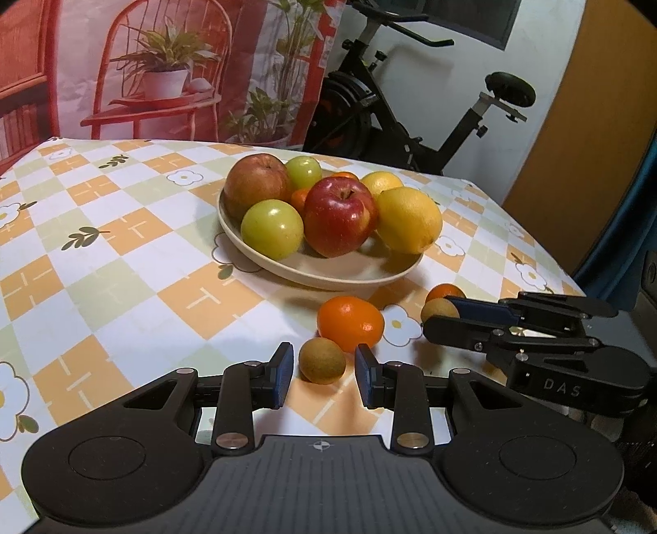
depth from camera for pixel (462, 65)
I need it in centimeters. Somewhere near 105.1 centimeters.
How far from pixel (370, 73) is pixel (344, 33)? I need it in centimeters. Roughly 25.8 centimeters.
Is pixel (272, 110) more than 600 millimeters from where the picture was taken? yes
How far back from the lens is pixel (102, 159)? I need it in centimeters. It's 31.7 centimeters away.
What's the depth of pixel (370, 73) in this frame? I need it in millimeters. About 1092 millimeters.
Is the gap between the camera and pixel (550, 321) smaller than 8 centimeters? no
